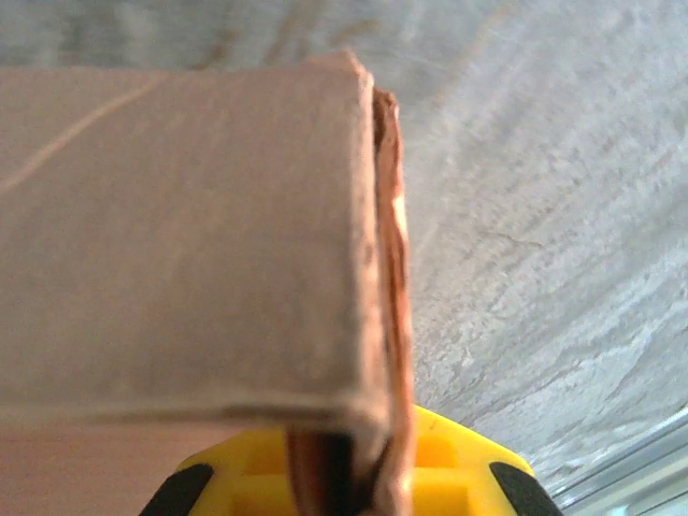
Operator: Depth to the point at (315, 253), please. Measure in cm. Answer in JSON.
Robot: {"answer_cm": 7.0}
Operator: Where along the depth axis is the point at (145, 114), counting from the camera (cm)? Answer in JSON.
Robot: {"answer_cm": 7.1}
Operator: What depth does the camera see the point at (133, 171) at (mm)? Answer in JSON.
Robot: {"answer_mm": 71}
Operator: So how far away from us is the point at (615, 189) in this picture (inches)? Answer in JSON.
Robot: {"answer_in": 4.0}
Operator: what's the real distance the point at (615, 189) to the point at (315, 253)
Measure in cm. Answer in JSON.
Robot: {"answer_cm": 7.9}
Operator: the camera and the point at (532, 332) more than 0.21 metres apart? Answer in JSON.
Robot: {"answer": false}
